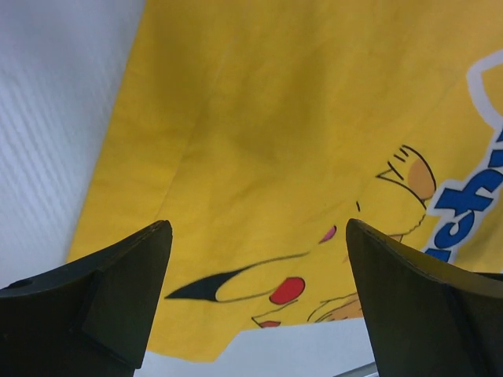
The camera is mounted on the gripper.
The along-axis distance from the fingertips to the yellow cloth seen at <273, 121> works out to 0.068 meters.
